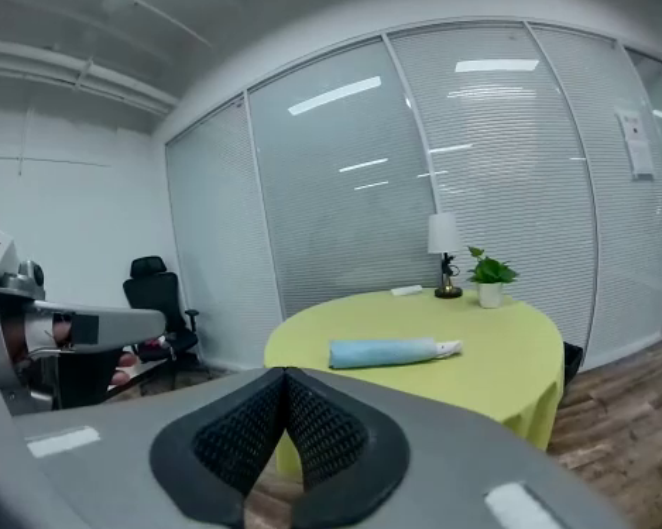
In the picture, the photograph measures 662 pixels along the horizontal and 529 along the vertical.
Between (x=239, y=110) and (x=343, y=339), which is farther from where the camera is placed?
(x=239, y=110)

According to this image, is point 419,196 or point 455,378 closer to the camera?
point 455,378

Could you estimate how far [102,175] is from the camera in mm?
1169

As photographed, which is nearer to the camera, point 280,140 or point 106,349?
point 106,349

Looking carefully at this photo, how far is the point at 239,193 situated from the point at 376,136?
1045mm

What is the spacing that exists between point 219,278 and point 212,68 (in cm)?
199.8

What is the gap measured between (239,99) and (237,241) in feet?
3.90

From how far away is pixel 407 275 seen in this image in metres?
1.26

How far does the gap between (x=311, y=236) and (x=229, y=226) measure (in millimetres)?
699

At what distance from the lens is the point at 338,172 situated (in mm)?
1269

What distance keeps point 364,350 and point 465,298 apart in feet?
2.08

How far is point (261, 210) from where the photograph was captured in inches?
56.69

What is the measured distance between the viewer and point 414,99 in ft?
3.51

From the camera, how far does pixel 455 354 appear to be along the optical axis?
513 millimetres

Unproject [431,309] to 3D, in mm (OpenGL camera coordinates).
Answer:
(409, -182, -851)

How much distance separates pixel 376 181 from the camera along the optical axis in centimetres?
122.2

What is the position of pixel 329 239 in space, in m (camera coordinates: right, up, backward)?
(-0.007, 0.160, -1.346)

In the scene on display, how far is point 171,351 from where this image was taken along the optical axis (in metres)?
1.29

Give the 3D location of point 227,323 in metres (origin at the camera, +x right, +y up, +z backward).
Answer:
(-0.889, -0.535, -1.699)

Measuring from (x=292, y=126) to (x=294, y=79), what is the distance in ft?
1.26

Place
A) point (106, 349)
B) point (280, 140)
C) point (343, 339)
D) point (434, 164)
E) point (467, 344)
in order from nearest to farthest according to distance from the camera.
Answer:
point (106, 349) < point (467, 344) < point (343, 339) < point (434, 164) < point (280, 140)

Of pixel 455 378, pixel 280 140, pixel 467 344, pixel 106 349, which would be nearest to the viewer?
pixel 106 349

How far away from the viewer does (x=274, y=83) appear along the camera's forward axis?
1.26 metres
